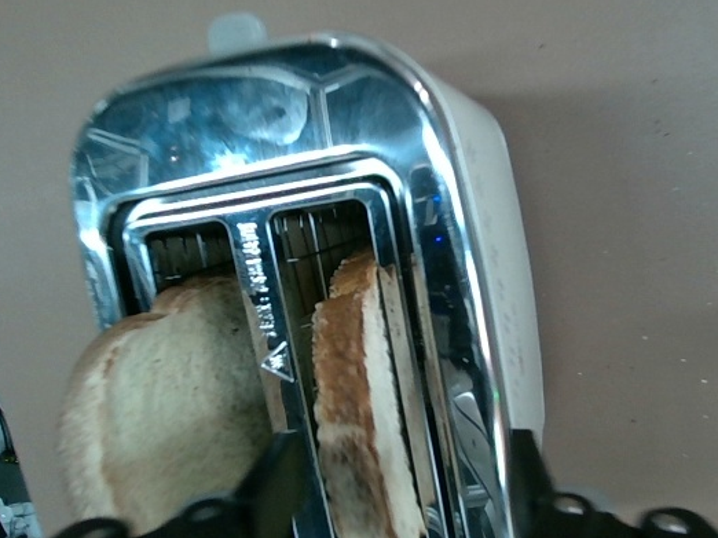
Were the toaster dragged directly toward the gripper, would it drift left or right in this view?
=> right
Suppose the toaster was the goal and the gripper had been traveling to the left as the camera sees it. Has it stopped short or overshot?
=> stopped short
